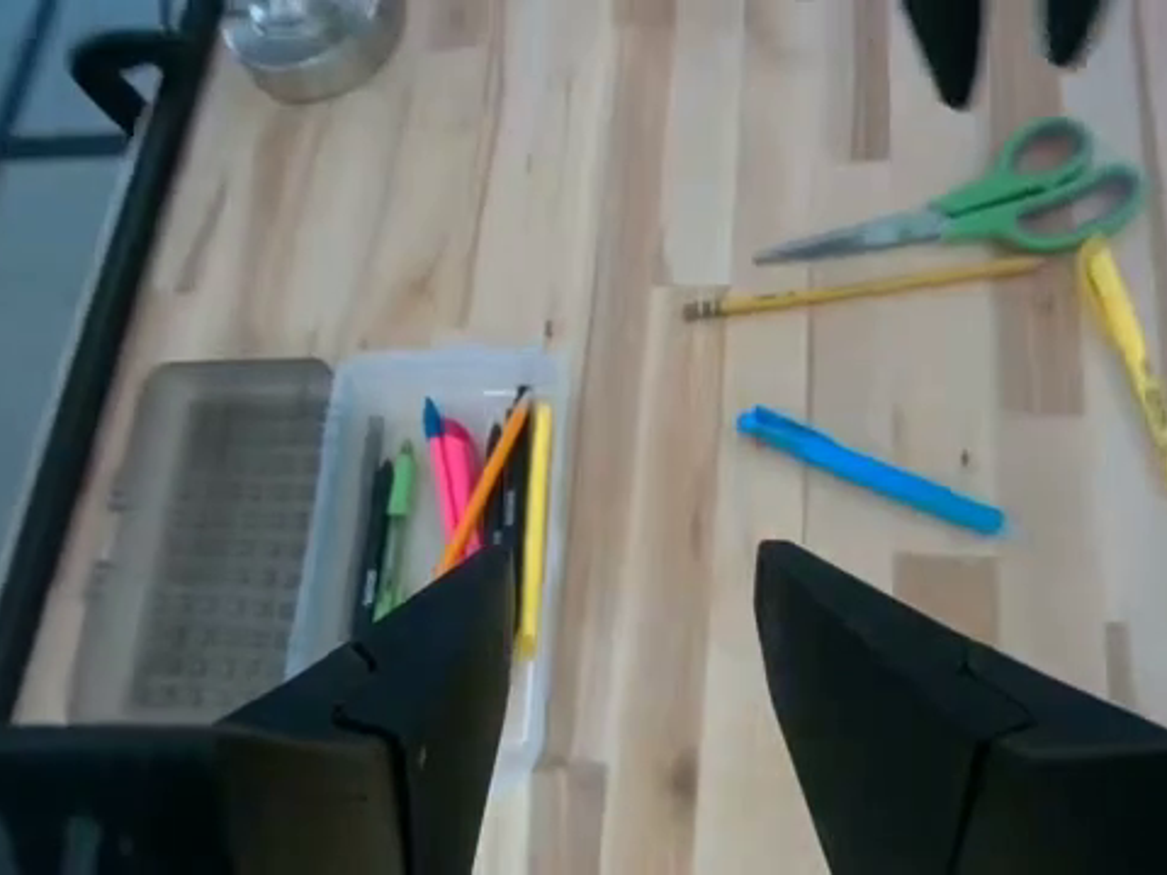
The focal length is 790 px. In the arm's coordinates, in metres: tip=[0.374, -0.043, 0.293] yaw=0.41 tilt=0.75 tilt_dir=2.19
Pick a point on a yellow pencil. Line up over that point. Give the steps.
Yellow pencil: at (538, 499)
Going straight down, the gripper lands at: (709, 709)
Offset right in the image ≈ -0.082 m
Offset up in the image ≈ 0.105 m
Image right, in the arm's axes = (cos(yaw), sin(yaw)) = (cos(0.41), sin(0.41)) = (0.917, 0.399)
Image up, in the arm's axes = (-sin(yaw), cos(yaw)) = (-0.399, 0.917)
Move = offset right × image right + offset up × image up = -0.082 × (0.917, 0.399) + 0.105 × (-0.399, 0.917) = (-0.117, 0.064) m
Goal = tip + move = (0.374, -0.043) + (-0.117, 0.064) = (0.257, 0.021) m
Distance to move = √((-0.117)² + 0.064²) = 0.133 m
Lined up before moving (within 0.02 m)? 0.133 ≥ 0.02, so no
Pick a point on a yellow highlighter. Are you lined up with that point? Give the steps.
Yellow highlighter: at (1105, 290)
Going straight down, the gripper lands at: (709, 709)
Offset right in the image ≈ 0.211 m
Offset up in the image ≈ 0.195 m
Image right, in the arm's axes = (cos(yaw), sin(yaw)) = (cos(0.41), sin(0.41)) = (0.917, 0.399)
Image up, in the arm's axes = (-sin(yaw), cos(yaw)) = (-0.399, 0.917)
Move = offset right × image right + offset up × image up = 0.211 × (0.917, 0.399) + 0.195 × (-0.399, 0.917) = (0.116, 0.263) m
Goal = tip + move = (0.374, -0.043) + (0.116, 0.263) = (0.490, 0.220) m
Distance to move = √(0.116² + 0.263²) = 0.287 m
Lined up (within 0.02 m)? 0.287 ≥ 0.02, so no
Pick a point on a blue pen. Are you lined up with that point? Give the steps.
Blue pen: at (764, 424)
Going straight down, the gripper lands at: (709, 709)
Offset right in the image ≈ 0.038 m
Offset up in the image ≈ 0.140 m
Image right, in the arm's axes = (cos(yaw), sin(yaw)) = (cos(0.41), sin(0.41)) = (0.917, 0.399)
Image up, in the arm's axes = (-sin(yaw), cos(yaw)) = (-0.399, 0.917)
Move = offset right × image right + offset up × image up = 0.038 × (0.917, 0.399) + 0.140 × (-0.399, 0.917) = (-0.021, 0.144) m
Goal = tip + move = (0.374, -0.043) + (-0.021, 0.144) = (0.353, 0.101) m
Distance to move = √((-0.021)² + 0.144²) = 0.146 m
Lined up (within 0.02 m)? 0.146 ≥ 0.02, so no
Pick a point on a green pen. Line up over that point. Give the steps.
Green pen: at (402, 489)
Going straight down, the gripper lands at: (709, 709)
Offset right in the image ≈ -0.160 m
Offset up in the image ≈ 0.116 m
Image right, in the arm's axes = (cos(yaw), sin(yaw)) = (cos(0.41), sin(0.41)) = (0.917, 0.399)
Image up, in the arm's axes = (-sin(yaw), cos(yaw)) = (-0.399, 0.917)
Move = offset right × image right + offset up × image up = -0.160 × (0.917, 0.399) + 0.116 × (-0.399, 0.917) = (-0.193, 0.043) m
Goal = tip + move = (0.374, -0.043) + (-0.193, 0.043) = (0.181, 0.000) m
Distance to move = √((-0.193)² + 0.043²) = 0.198 m
Lined up before moving (within 0.02 m)? 0.198 ≥ 0.02, so no
